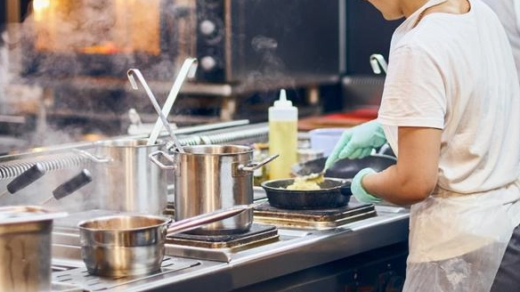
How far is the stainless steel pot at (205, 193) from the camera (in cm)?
297.3
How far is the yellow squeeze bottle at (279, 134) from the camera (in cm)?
365.8
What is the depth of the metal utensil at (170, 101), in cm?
328.1
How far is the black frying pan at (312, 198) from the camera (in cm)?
319.9
